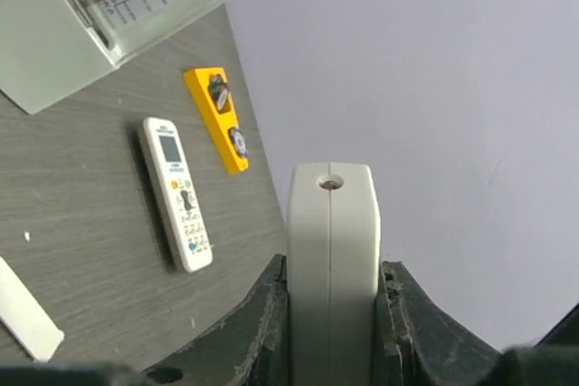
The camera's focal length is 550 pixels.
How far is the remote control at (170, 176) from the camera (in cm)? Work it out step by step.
Physical size ≈ 13.1 cm
Edge pixels: (153, 117), (197, 269)
Size in pixels = √((197 − 153)² + (269 − 117)²) = 158 px
Depth = focal length × physical size ÷ size in pixels = 550 × 13.1 ÷ 158 = 45.6 cm
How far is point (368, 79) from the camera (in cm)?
83.4
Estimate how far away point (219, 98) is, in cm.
63.8
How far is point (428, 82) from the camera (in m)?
0.821
